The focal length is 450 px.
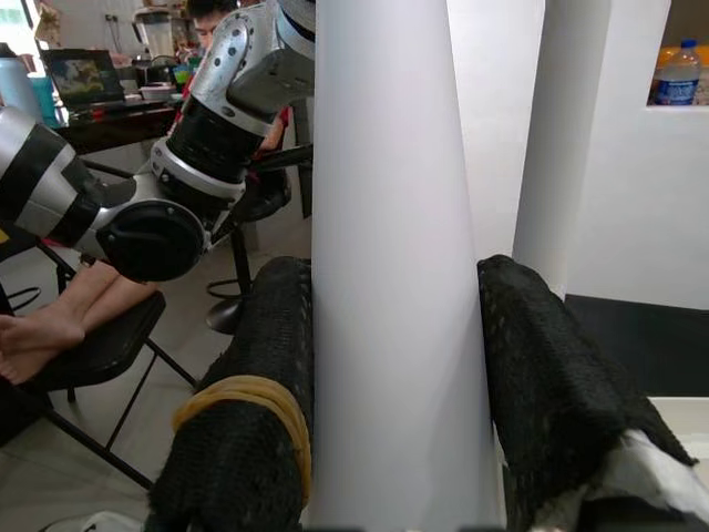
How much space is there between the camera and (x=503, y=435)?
0.073 meters

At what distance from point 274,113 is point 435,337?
285 mm

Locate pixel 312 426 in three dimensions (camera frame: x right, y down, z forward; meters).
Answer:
(-0.007, 0.027, 0.073)

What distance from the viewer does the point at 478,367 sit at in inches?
3.03

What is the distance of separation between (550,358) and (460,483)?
26 mm

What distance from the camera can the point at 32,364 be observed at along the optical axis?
0.911 m

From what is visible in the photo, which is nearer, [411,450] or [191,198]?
[411,450]

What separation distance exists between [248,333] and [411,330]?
0.027 metres

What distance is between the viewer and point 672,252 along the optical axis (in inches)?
34.05

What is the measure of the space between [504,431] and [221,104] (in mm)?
299

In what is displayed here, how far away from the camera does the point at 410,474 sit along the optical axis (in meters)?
0.072

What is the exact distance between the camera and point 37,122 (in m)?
0.302

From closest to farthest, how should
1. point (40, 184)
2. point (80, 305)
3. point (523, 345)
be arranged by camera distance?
point (523, 345) < point (40, 184) < point (80, 305)

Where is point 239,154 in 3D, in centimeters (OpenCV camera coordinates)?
(-8.8, -7.9, 33.7)

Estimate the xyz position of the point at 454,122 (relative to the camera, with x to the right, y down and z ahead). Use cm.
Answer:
(2.0, -2.8, 9.1)

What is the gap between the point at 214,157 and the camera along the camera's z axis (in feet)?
1.089

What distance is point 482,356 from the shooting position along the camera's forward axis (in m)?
0.079

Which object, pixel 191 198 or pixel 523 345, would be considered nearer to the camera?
pixel 523 345

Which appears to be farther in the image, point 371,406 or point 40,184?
point 40,184

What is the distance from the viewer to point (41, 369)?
0.918 m

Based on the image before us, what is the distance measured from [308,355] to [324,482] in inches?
0.86

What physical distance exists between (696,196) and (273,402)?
1040 mm

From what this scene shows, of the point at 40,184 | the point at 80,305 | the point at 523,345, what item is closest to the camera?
the point at 523,345
